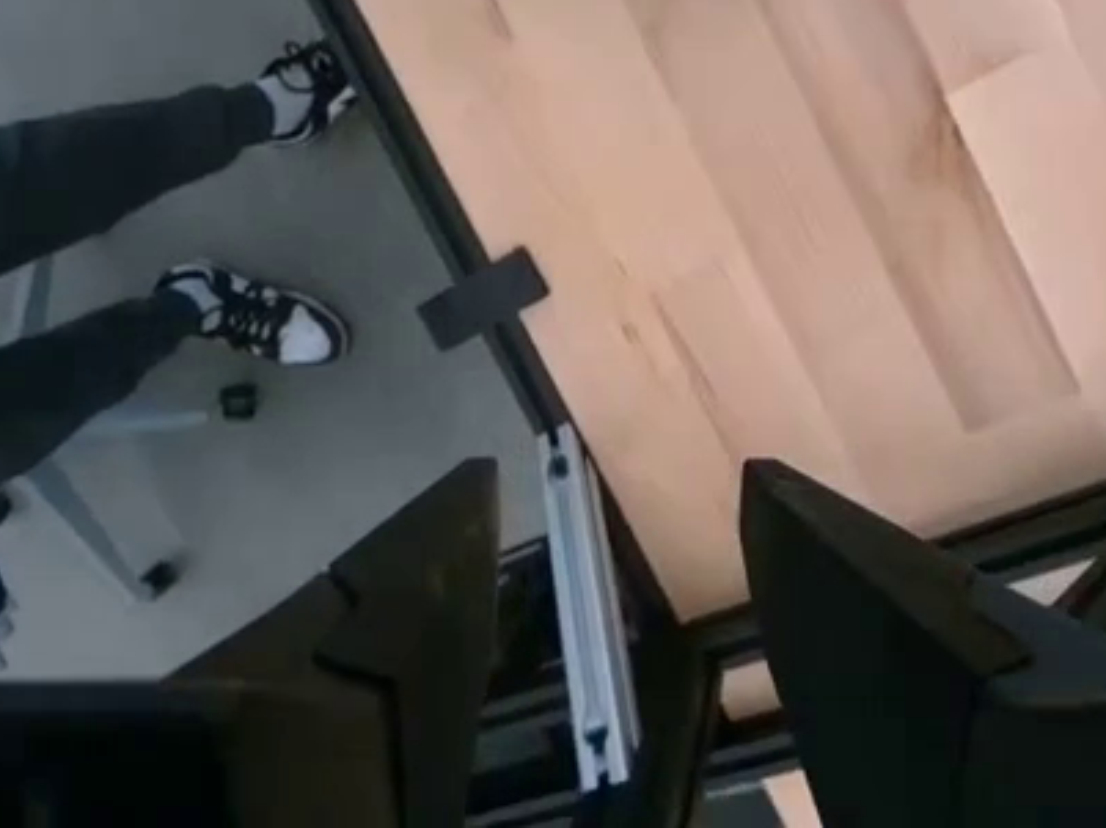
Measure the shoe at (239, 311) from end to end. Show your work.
Actual size ≈ 31.5 cm
Opposite edges: (157, 284), (348, 347)
Apparent size = √((348 − 157)² + (347 − 284)²) = 201 px
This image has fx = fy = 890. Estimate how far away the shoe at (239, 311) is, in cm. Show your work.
Distance = focal length × actual size ÷ apparent size = 890 × 31.5 ÷ 201 = 139.5 cm
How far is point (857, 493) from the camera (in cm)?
38.1
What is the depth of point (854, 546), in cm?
7.9
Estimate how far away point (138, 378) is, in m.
1.242
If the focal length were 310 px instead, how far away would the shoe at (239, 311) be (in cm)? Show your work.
Distance = focal length × actual size ÷ apparent size = 310 × 31.5 ÷ 201 = 48.6 cm
